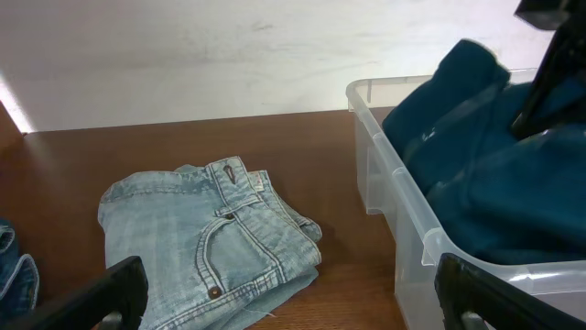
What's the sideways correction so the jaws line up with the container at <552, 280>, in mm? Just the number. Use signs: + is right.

110

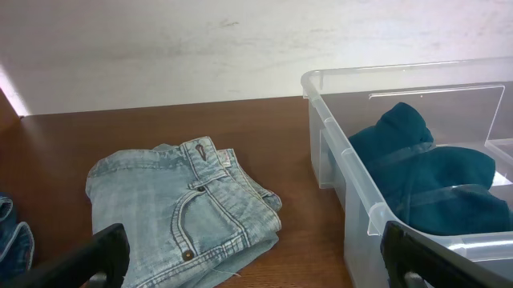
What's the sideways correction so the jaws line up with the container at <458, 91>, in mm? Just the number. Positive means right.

280

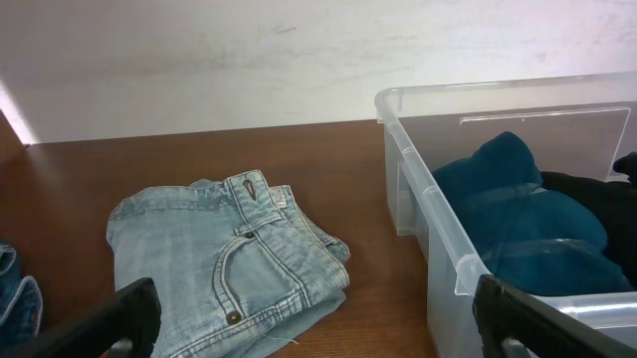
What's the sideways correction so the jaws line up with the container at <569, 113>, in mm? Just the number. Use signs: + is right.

280

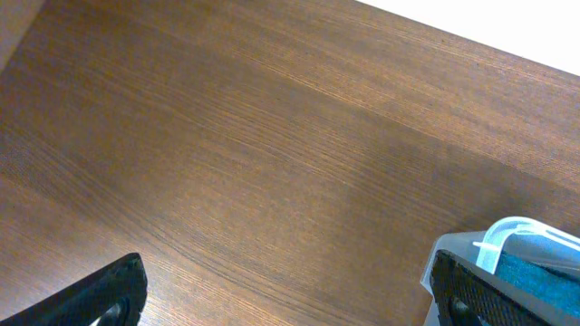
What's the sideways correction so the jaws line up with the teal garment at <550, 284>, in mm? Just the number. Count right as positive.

196

